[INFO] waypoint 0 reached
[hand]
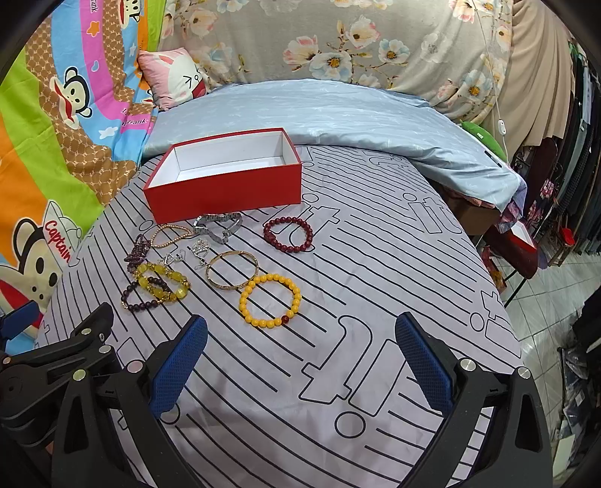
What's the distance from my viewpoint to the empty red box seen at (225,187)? 295 mm.
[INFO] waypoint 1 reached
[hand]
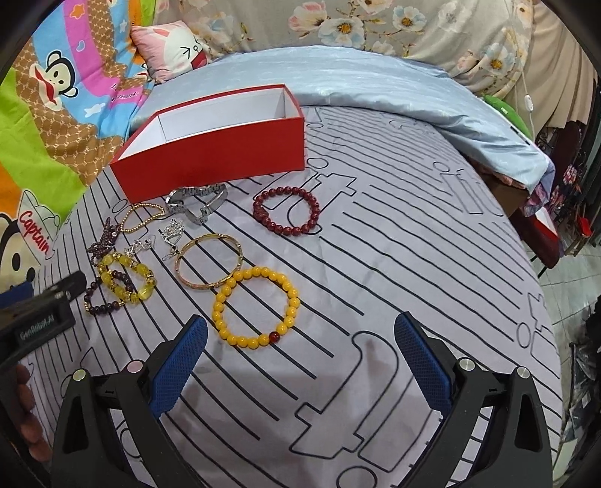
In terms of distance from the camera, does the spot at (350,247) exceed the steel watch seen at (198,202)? No.
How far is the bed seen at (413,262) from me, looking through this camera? 180 mm.
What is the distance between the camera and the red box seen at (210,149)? 210 mm.
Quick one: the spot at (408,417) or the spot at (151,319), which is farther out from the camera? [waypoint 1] The spot at (151,319).
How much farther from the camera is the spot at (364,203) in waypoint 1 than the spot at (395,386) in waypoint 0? 50 mm.
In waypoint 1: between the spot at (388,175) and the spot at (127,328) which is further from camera The spot at (388,175).
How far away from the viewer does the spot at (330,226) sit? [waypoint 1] 205 mm.
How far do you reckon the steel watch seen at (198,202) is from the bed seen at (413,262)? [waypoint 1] 220 mm.
